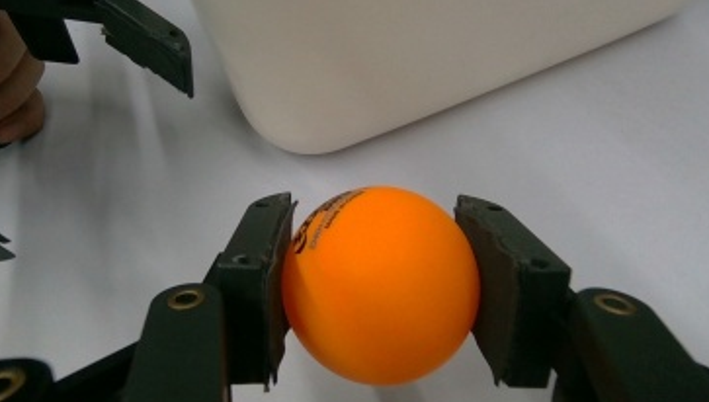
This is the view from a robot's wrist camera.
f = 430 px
1. In the actual world, the spot at column 266, row 399 is how far from the spot at column 477, row 16? Answer in centimetres.
The 3D distance between the spot at column 266, row 399 and the spot at column 477, row 16 comes to 15.3 cm.
2. Depth reading at the orange ping-pong ball? Answer in centimetres.
The distance between the lens and the orange ping-pong ball is 6.6 cm.
